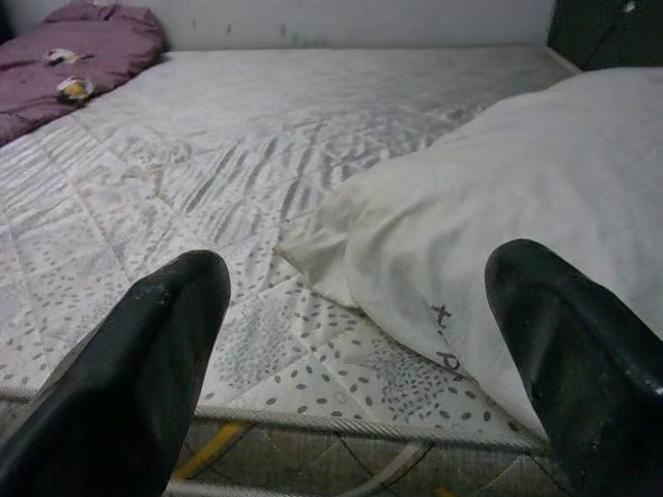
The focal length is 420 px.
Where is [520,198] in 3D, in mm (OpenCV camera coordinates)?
(143, -39, 327)

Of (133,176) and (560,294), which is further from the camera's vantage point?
(133,176)

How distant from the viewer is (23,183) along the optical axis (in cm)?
70.4

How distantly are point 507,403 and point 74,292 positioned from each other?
457mm

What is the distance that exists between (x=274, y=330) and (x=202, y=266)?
13.29 inches

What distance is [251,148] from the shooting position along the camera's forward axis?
2.546ft

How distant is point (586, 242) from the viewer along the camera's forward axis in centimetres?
28.6

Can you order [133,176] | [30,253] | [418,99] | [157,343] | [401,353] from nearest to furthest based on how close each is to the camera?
[157,343]
[401,353]
[30,253]
[133,176]
[418,99]

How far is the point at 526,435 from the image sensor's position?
326mm

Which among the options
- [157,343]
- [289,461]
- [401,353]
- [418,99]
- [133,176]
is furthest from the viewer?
[418,99]

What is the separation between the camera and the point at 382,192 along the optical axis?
0.404m

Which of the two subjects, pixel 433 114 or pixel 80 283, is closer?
pixel 80 283

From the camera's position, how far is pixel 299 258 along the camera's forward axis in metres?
0.439

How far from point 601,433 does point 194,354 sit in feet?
0.232

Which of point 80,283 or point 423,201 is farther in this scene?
point 80,283

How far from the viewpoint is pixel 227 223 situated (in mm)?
577

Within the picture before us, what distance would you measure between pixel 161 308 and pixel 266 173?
64.6 cm

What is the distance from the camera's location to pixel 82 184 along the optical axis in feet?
2.264

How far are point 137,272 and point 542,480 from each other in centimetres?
45.4

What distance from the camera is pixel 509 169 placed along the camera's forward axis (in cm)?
35.2

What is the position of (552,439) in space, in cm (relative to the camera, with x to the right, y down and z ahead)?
(3.9, 3.4, 7.6)

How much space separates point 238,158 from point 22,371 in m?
0.462

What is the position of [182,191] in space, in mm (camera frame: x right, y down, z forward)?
(-236, -89, 657)
